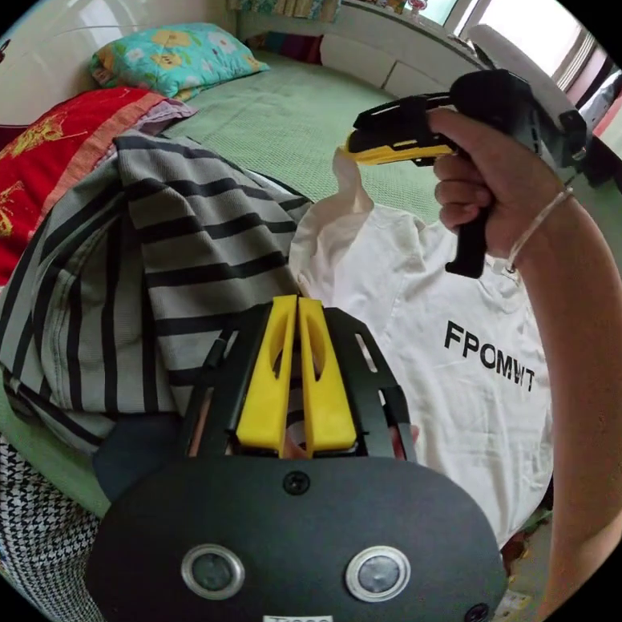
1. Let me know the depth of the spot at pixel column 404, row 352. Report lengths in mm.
267 mm
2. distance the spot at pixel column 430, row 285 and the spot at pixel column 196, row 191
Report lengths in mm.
326 mm
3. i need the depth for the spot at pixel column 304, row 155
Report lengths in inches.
14.6 in
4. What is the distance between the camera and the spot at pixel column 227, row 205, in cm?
16.1 cm
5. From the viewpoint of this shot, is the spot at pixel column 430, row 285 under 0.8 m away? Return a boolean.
True
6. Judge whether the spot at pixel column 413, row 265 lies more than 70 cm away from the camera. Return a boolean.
False
